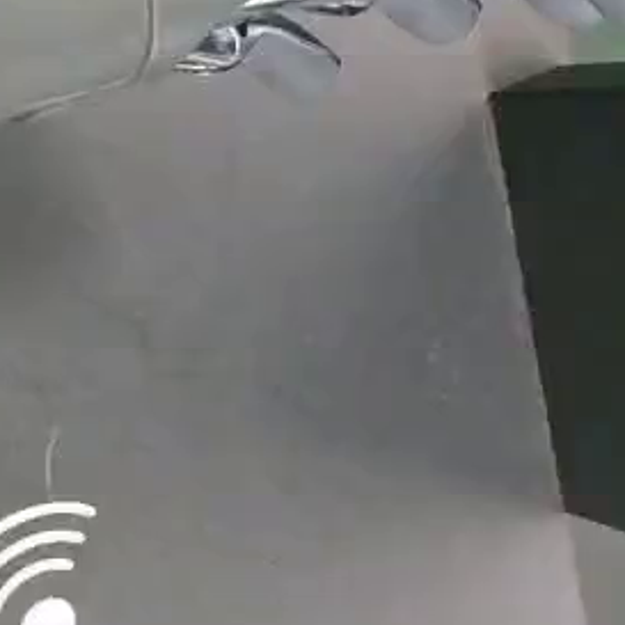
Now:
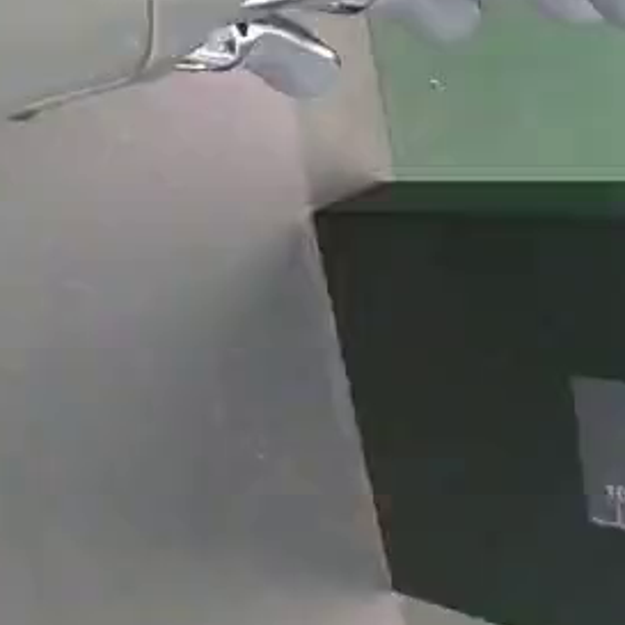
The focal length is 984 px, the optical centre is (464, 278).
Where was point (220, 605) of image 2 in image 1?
[391, 516]
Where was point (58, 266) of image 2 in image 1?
[230, 135]
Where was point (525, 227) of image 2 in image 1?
out of view
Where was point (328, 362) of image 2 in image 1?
[502, 263]
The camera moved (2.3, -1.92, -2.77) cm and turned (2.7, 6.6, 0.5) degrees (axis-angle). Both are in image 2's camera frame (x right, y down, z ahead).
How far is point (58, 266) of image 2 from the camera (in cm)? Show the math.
In image 1: (230, 135)
Lens distortion: small
With the camera's turn undone = (230, 135) rotated by (-2.7, -6.6, -0.5) degrees = (107, 181)
Disparity in y = 181 − 266 = -85 px
Pixels from centre = 181 − 278 = -97 px
Depth = (focal length × move down − pixels from centre × move ahead) / disparity = (984 × (-1.92) − (-97) × (-2.77)) / (-85) = (-1889.28 − 268.69) / (-85) = -2157.97 / (-85) = 25.4 cm
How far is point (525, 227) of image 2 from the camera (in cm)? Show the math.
In image 1: out of view, so can't triangulate
Estimated depth ≈ 27.4 cm
